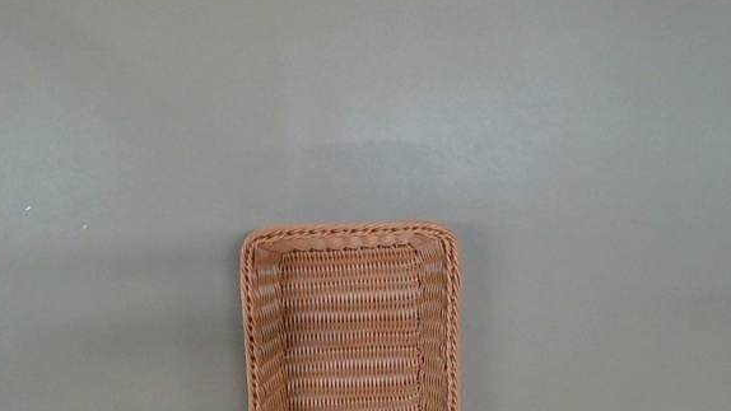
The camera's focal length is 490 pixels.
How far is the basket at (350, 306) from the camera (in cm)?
55.8
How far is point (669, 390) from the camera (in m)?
0.634
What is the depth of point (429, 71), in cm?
58.3
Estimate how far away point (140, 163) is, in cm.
59.4
